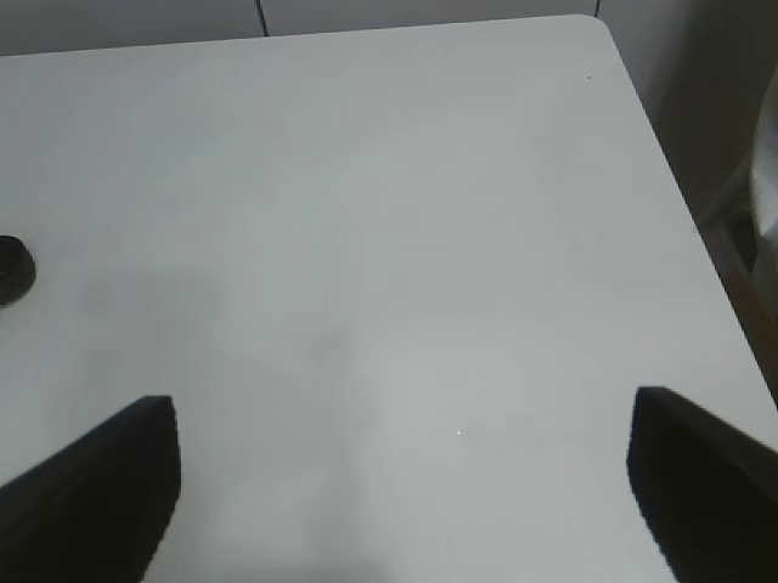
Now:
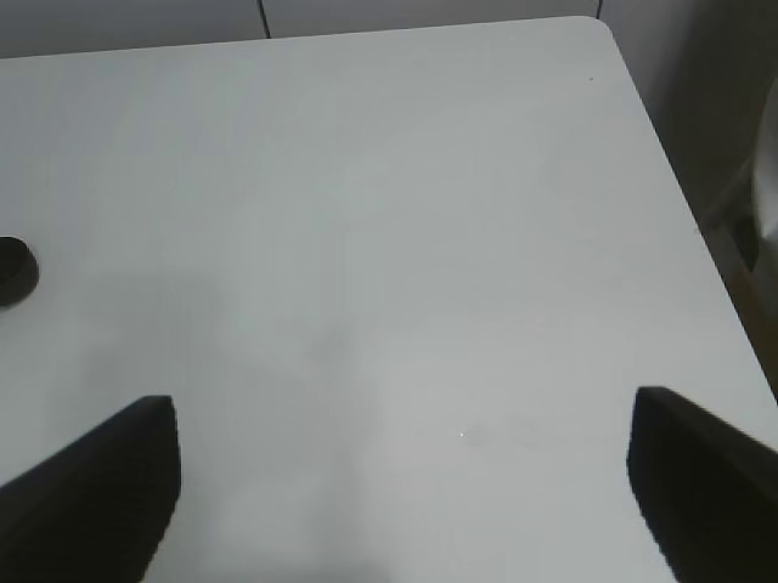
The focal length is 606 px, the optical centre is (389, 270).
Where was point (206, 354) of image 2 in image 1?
[203, 352]
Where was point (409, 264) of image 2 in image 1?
[407, 263]
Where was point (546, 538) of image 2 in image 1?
[544, 538]
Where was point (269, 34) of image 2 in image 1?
[266, 32]
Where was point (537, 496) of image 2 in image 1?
[536, 495]
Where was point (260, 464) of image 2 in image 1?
[258, 463]
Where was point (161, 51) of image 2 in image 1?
[158, 49]
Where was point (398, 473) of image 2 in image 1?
[396, 472]
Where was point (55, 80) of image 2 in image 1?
[52, 78]
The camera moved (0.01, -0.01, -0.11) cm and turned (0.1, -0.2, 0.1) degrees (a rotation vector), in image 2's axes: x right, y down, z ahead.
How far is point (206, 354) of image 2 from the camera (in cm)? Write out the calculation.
Match in image 1: (203, 352)
Lens distortion: small
Without the rotation = (203, 352) rotated by (-0.1, 0.2, -0.1) degrees = (205, 353)
Disparity in x = 205 - 206 = -1 px, too small to triangulate
Depth ≈ 43.3 cm
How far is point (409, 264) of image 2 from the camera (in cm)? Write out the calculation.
Match in image 1: (407, 263)
Lens distortion: small
Without the rotation = (407, 263) rotated by (-0.1, 0.2, -0.1) degrees = (409, 264)
Disparity in x = 409 - 409 = 0 px, too small to triangulate
Depth ≈ 47.0 cm
